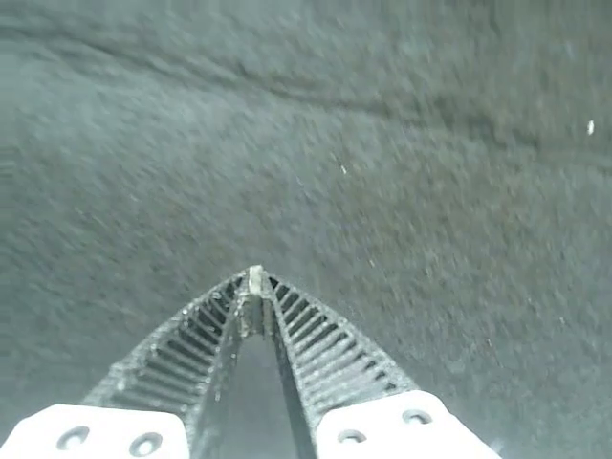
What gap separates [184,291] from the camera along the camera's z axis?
0.455ft

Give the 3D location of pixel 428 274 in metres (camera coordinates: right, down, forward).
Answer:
(0.048, 0.019, 0.158)

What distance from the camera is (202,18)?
0.501 ft

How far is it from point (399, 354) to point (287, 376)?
67mm

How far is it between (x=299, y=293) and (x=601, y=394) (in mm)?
138

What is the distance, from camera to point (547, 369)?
0.537 ft

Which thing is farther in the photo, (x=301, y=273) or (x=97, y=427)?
(x=301, y=273)

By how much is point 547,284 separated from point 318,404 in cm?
12.8

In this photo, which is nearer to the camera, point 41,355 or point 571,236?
point 41,355

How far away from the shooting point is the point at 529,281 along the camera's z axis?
0.17 metres

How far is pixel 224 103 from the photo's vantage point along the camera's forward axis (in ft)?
0.49

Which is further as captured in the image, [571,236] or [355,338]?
[571,236]

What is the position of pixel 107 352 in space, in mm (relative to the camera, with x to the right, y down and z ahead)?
(-57, 39, 131)

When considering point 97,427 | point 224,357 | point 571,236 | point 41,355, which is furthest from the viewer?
point 571,236

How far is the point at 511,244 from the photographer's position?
0.17m

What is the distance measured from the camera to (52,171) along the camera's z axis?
0.443 feet

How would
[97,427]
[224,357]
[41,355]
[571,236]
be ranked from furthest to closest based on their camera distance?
1. [571,236]
2. [41,355]
3. [224,357]
4. [97,427]

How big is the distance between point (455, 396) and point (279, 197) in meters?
0.09

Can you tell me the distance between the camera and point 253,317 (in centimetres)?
12.1

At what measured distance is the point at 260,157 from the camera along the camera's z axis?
0.494 feet

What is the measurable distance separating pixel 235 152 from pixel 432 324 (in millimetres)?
92

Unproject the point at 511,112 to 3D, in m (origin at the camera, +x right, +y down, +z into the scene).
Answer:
(0.086, -0.045, 0.175)

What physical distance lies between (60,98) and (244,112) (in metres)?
0.06
